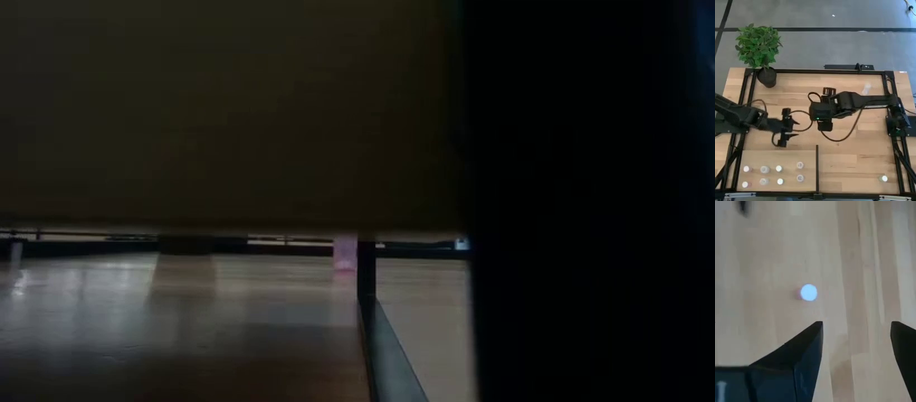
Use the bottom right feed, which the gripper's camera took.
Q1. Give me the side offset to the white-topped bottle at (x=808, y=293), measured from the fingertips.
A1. About 6 centimeters left.

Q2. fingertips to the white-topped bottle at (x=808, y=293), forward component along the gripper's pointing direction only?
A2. Roughly 17 centimeters.

